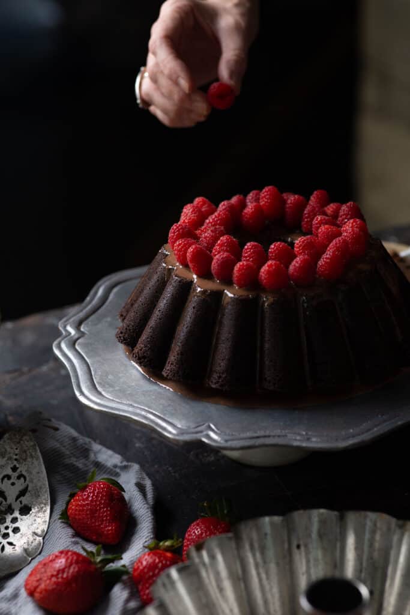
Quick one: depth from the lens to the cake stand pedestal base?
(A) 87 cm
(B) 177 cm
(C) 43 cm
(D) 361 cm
A
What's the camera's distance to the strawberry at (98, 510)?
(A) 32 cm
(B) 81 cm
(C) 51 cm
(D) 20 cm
B
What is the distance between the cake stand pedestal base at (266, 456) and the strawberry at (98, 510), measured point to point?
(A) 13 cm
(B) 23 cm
A
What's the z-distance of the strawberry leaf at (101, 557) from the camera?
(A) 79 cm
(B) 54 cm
A
